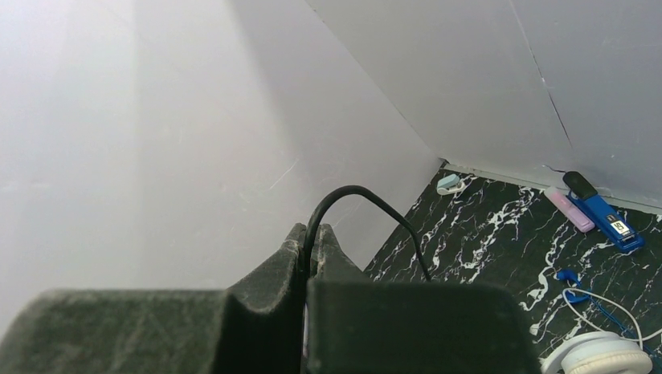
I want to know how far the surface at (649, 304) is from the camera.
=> 47.3 cm
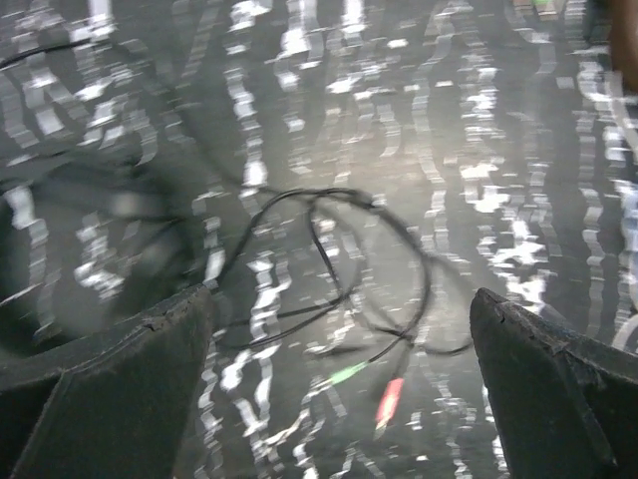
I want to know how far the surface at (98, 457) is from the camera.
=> 8.3 cm
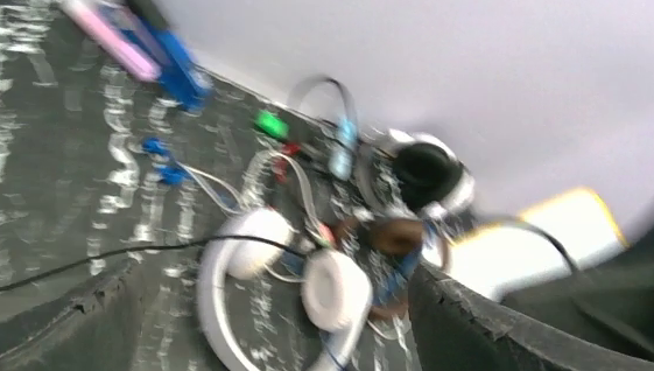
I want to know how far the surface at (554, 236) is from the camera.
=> 77.4 cm
